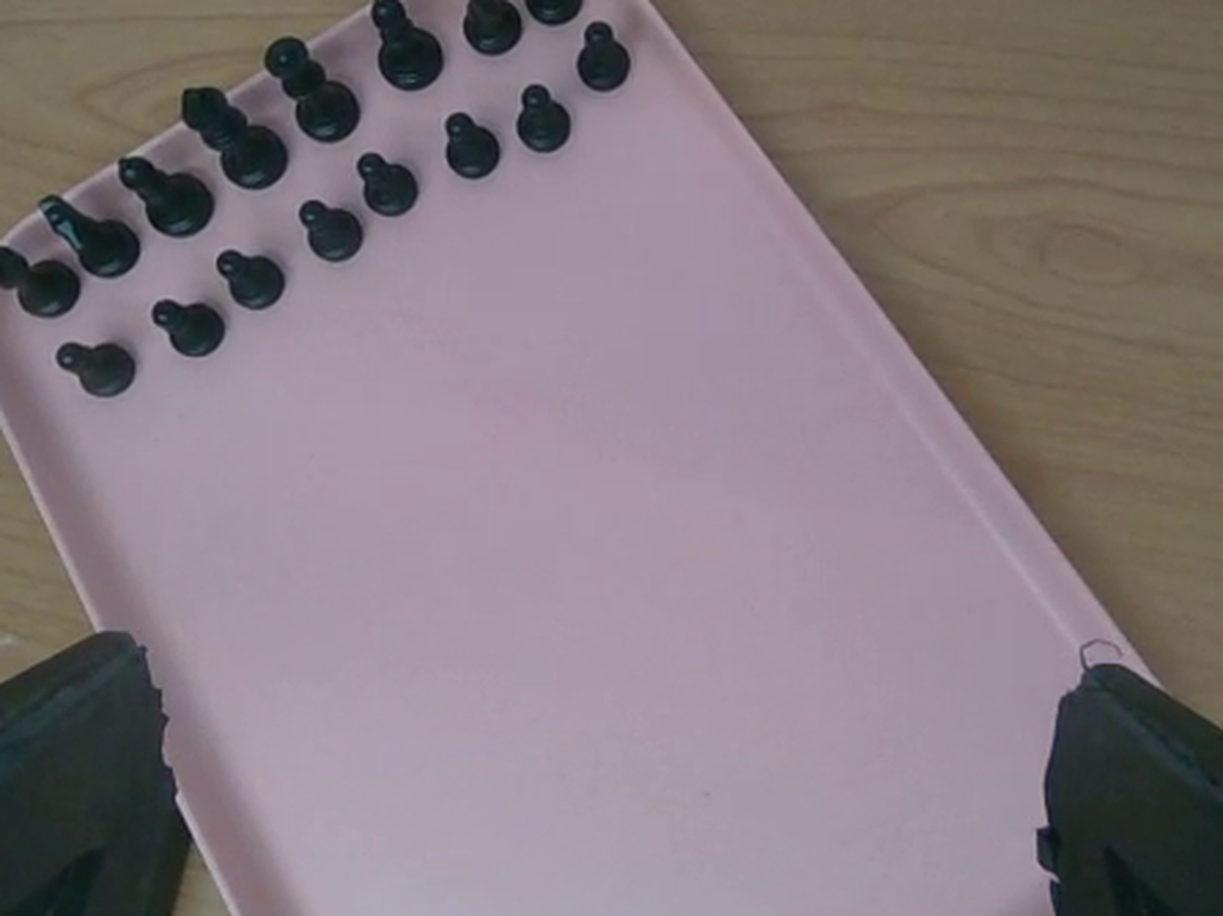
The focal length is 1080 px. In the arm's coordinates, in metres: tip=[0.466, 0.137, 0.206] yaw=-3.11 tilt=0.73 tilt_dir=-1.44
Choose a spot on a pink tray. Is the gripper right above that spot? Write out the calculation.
Pink tray: at (610, 634)
Going straight down, the gripper lands at: (682, 662)
Error right in the picture ~ -0.019 m
Error up in the picture ~ 0.007 m
Picture right, in the arm's axes = (cos(yaw), sin(yaw)) = (cos(-3.11), sin(-3.11)) = (-1.000, -0.032)
Picture up, in the arm's axes = (-sin(yaw), cos(yaw)) = (0.032, -1.000)
Move = error right * picture right + error up * picture up = -0.019 * (-1.000, -0.032) + 0.007 * (0.032, -1.000) = (0.019, -0.006) m
Goal = tip + move = (0.466, 0.137) + (0.019, -0.006) = (0.485, 0.131) m
Distance to move = sqrt(0.019**2 + (-0.006)**2) = 0.01992 m
Lined up (within 0.02 m)? 0.01992 < 0.02, so yes
